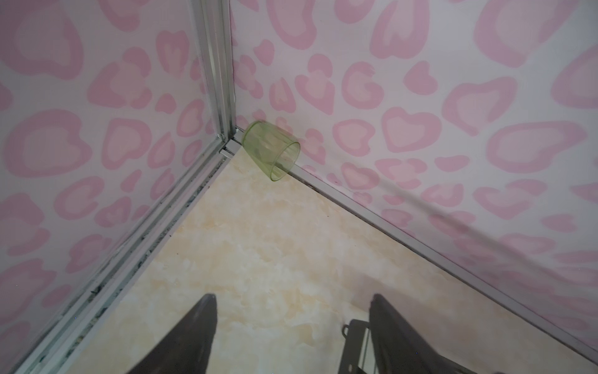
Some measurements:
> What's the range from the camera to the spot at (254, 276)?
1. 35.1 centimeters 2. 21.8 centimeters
1. 35.1 centimeters
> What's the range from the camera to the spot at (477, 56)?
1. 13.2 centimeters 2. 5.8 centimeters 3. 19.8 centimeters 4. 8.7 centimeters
3. 19.8 centimeters
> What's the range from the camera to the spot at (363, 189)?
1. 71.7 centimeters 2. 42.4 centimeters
2. 42.4 centimeters
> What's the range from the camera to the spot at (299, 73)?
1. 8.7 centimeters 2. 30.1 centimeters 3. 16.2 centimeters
2. 30.1 centimeters
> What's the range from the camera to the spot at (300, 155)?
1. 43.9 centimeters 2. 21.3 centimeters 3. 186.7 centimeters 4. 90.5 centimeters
1. 43.9 centimeters
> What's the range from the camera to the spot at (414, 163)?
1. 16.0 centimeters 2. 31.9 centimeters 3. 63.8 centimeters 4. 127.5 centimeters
2. 31.9 centimeters
